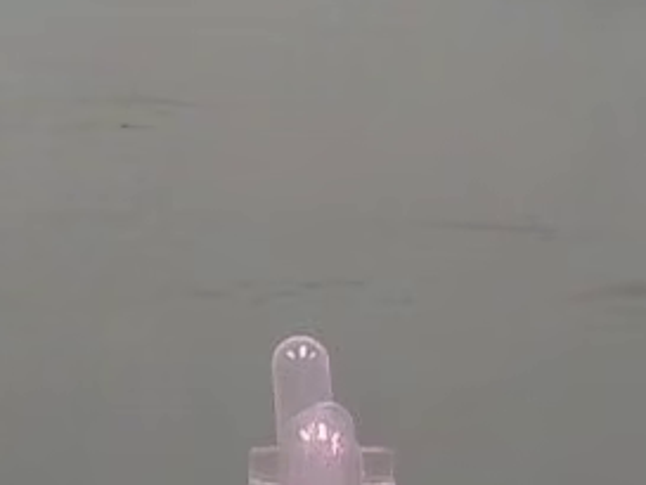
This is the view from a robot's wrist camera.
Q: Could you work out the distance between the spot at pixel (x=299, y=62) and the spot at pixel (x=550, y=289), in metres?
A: 0.254
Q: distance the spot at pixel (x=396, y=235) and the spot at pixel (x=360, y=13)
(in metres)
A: 0.162
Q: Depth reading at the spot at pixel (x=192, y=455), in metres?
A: 0.722
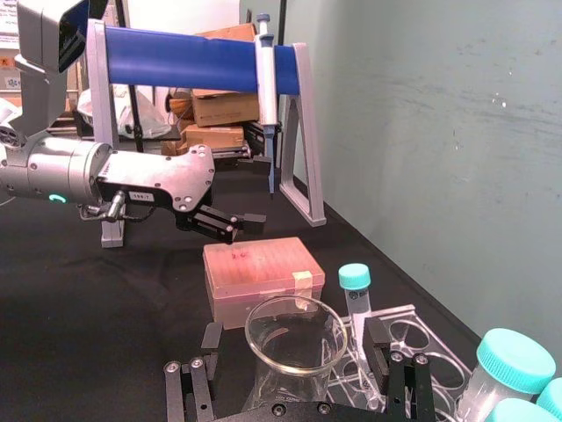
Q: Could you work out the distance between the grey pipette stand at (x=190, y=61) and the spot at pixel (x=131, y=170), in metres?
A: 0.216
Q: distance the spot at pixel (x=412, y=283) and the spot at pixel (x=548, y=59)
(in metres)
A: 0.497
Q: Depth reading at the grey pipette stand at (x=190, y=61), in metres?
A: 0.445
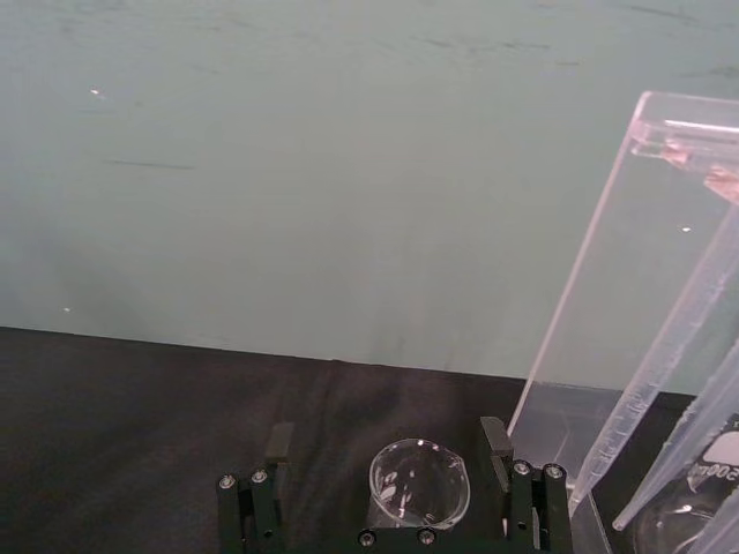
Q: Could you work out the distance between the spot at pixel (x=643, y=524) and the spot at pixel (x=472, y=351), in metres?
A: 0.564
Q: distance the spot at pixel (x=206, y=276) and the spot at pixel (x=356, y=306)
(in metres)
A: 0.241
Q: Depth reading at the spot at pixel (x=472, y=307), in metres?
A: 0.725
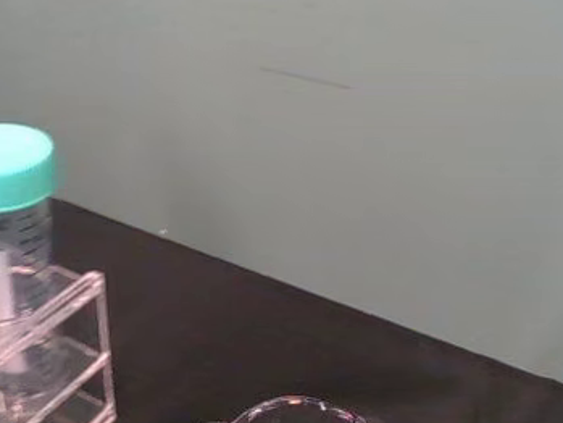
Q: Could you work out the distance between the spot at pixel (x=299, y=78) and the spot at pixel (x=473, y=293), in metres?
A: 0.317
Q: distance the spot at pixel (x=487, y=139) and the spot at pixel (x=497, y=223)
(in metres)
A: 0.097
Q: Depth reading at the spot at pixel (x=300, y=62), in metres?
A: 0.684
